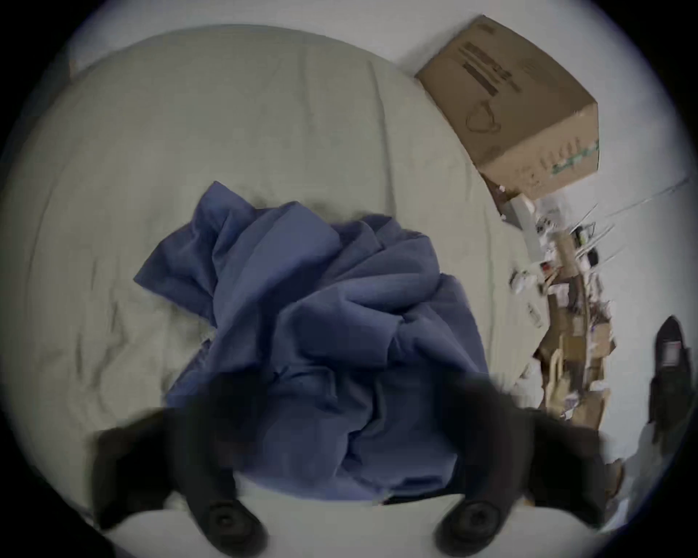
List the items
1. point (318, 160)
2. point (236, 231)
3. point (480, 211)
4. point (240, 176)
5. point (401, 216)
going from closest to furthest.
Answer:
1. point (236, 231)
2. point (240, 176)
3. point (318, 160)
4. point (401, 216)
5. point (480, 211)

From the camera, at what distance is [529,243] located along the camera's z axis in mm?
594

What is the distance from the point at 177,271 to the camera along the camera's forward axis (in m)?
0.12

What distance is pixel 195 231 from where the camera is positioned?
130 mm

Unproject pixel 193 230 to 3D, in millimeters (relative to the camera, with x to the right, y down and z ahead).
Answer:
(-122, -39, 130)

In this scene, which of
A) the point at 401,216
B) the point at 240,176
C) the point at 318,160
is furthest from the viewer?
the point at 401,216

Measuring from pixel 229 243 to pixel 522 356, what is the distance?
25.57 inches

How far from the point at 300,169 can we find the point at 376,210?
3.82 inches

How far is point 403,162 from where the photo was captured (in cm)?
28.3

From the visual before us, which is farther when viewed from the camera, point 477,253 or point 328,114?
point 477,253

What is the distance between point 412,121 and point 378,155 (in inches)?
8.65

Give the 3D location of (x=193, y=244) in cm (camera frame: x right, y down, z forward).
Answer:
(-11.8, -2.7, 12.6)

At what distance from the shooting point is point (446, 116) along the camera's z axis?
1.735ft

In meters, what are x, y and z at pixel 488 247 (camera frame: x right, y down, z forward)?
(0.297, -0.069, 0.373)

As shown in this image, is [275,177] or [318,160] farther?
[318,160]

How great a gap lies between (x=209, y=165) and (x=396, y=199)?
0.22 metres

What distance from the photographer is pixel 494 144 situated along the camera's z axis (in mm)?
426

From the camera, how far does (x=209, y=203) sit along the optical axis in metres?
0.14

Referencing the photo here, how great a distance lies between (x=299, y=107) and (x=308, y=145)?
0.08m

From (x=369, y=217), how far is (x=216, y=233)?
0.15 m

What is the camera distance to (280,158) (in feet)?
0.61

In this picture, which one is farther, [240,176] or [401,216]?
[401,216]

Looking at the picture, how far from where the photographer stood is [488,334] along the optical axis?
0.31 m
